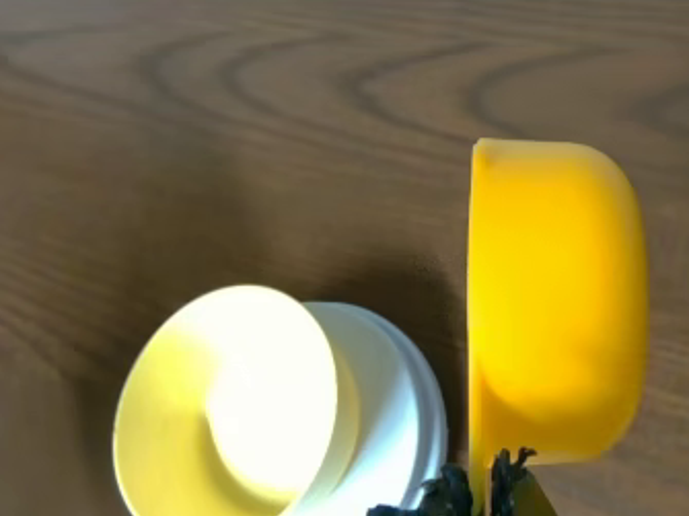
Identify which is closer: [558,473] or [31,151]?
[558,473]

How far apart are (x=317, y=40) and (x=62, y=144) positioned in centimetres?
22.9

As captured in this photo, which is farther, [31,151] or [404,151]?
[31,151]

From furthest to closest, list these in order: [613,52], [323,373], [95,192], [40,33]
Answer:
[40,33] > [95,192] > [613,52] > [323,373]

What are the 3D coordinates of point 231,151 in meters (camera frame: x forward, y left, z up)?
(0.495, 0.076, 0.075)

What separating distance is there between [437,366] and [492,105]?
168 millimetres

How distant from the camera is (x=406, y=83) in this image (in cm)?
44.8

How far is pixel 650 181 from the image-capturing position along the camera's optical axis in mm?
343

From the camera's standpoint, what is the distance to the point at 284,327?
325mm

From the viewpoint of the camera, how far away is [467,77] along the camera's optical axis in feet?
1.402

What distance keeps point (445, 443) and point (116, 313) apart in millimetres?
260

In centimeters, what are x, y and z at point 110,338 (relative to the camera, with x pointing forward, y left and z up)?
(47.5, 15.2, -5.4)

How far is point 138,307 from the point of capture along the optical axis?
0.474m

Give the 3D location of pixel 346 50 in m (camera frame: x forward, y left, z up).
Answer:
(0.484, -0.004, 0.146)

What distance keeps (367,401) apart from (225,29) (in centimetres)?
35.0

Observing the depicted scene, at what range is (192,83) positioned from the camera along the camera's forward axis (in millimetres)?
543

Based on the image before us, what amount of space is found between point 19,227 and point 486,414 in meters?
0.540

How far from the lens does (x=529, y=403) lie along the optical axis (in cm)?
9.4

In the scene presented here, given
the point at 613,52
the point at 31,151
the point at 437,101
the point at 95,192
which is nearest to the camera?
the point at 613,52

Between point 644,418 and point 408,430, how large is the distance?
0.374ft

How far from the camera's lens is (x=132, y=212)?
0.514 m

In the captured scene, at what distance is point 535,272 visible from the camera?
0.096m

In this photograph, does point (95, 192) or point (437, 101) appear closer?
point (437, 101)
